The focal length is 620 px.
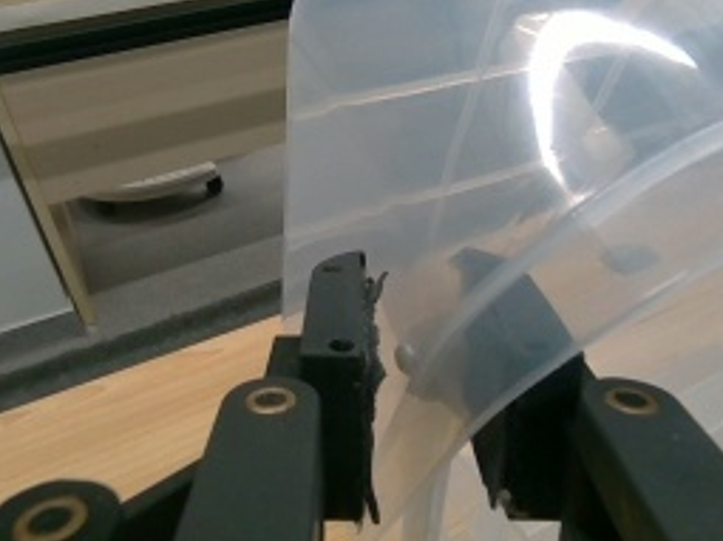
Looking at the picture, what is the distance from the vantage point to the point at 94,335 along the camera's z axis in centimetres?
140.7

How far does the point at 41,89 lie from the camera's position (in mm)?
1169

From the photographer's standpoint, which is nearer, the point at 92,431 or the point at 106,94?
the point at 92,431

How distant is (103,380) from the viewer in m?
0.435

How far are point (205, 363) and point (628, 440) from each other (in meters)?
0.407

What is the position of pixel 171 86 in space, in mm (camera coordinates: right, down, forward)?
(-400, -388, 1282)

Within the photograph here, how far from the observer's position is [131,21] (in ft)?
3.004

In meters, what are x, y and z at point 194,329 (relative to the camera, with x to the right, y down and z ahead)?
(-0.384, 0.136, 1.406)

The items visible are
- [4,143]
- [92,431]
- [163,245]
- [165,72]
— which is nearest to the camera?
[92,431]

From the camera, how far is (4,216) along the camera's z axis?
4.007ft

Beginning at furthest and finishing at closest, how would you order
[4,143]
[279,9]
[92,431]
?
[4,143] > [279,9] > [92,431]

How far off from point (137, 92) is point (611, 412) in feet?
4.396

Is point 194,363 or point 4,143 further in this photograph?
point 4,143

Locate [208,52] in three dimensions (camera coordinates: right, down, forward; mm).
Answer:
(-322, -459, 1283)

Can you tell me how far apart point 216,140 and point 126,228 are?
58.1 cm

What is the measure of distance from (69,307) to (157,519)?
1468 millimetres

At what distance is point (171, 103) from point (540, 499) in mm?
1345

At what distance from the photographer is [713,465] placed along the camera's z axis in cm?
6.2

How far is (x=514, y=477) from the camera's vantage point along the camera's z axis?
0.273 ft

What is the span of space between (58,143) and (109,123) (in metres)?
0.108

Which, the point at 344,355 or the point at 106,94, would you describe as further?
the point at 106,94

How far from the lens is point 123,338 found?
139.6 cm

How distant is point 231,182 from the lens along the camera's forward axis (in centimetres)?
199.1
